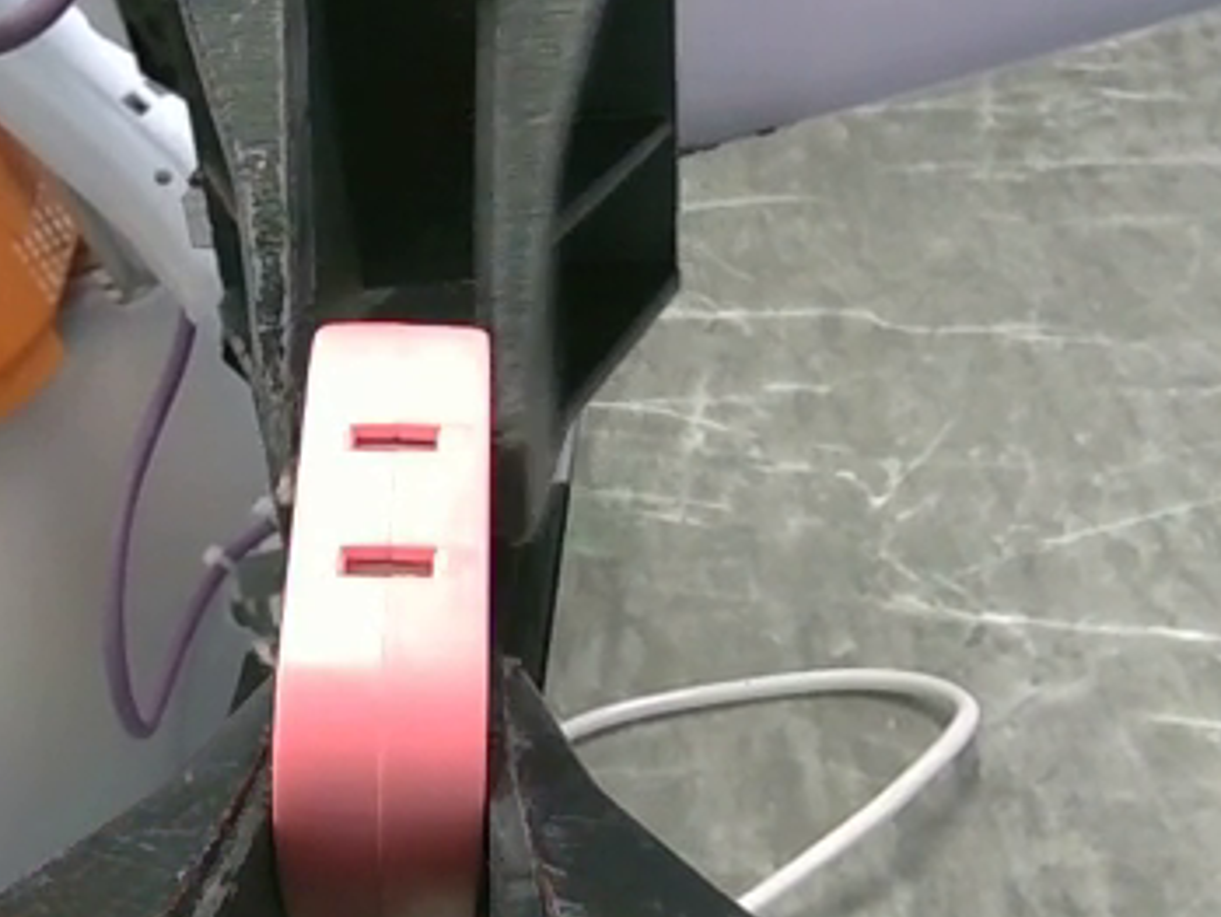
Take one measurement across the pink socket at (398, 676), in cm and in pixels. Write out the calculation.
Actual size ~ 1.6 cm
Edge pixels: (277, 672), (486, 680)
Apparent size = sqrt((486 - 277)**2 + (680 - 672)**2) = 209 px
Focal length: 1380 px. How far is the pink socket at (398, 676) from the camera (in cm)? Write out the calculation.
Distance = focal length * actual size / apparent size = 1380 * 1.6 / 209 = 10.6 cm
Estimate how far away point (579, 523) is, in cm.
53.6
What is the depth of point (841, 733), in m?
0.42
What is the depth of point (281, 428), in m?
0.15
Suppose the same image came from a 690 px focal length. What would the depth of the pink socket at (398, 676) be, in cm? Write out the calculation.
Distance = focal length * actual size / apparent size = 690 * 1.6 / 209 = 5.3 cm
